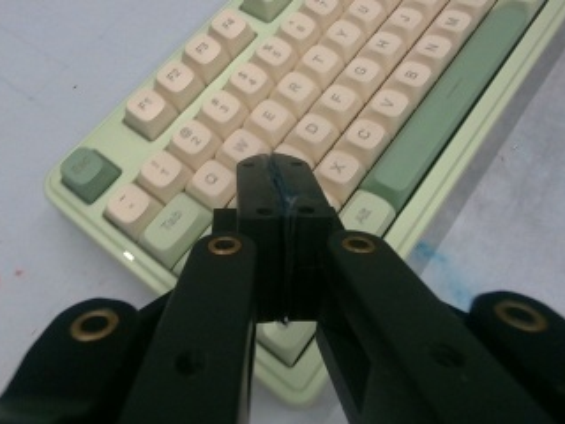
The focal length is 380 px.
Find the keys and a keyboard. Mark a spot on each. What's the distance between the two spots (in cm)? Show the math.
Keys: at (290, 115), depth ≈ 16.5 cm
Keyboard: at (495, 53), depth ≈ 16.6 cm
Offset in the image plane ≈ 9.4 cm
Depth offset = 16.6 − 16.5 = 0.1 cm
Total distance = √(offset in the image plane² + depth offset²) = √(9.4² + 0.1²) = 9.4 cm
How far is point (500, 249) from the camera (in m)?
0.158
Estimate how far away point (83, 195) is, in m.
0.157
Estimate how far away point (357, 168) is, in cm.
14.9
